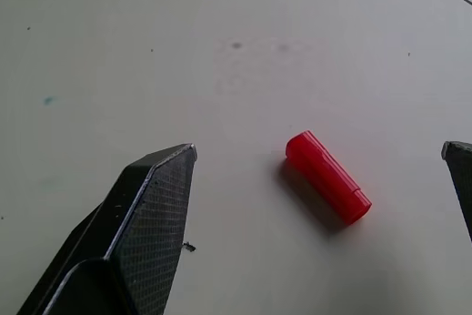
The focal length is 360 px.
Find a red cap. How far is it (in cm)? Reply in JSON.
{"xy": [306, 153], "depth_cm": 12.3}
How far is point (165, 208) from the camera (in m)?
0.077
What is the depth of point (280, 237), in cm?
11.8
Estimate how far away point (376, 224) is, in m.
0.120
